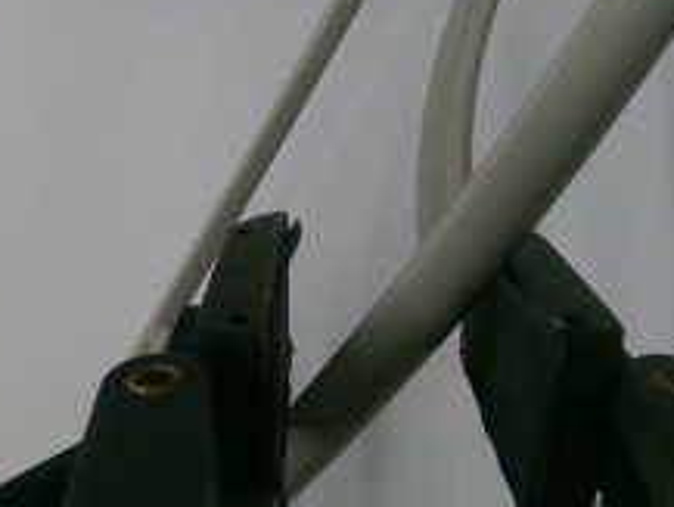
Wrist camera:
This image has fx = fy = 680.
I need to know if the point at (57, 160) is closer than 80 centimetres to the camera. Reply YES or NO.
YES

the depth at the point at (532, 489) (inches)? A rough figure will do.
That's 3 inches.

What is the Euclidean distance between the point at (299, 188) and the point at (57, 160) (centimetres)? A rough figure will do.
roughly 16 centimetres

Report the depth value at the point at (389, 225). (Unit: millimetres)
That's 218 millimetres.

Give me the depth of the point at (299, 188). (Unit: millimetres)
Roughly 241 millimetres.

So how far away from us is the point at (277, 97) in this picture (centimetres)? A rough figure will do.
I'd estimate 25 centimetres.

